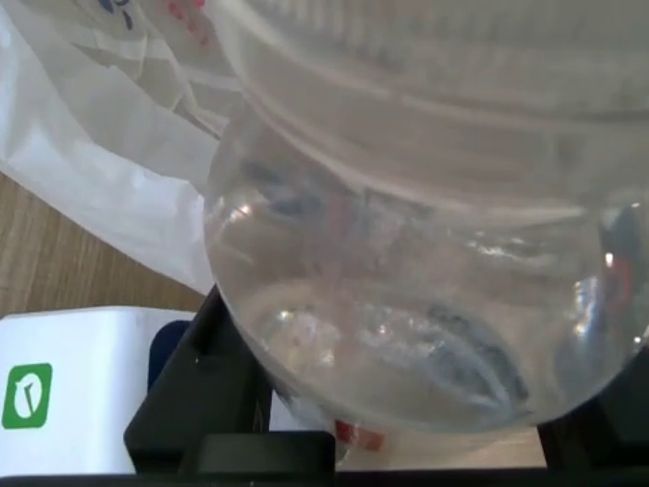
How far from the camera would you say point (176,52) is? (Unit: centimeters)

26 cm

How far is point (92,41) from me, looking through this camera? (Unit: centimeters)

21 cm

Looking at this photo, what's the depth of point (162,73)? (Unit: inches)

10 in

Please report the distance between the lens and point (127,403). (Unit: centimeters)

13 cm

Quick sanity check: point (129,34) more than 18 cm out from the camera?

Yes

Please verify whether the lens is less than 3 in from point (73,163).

No

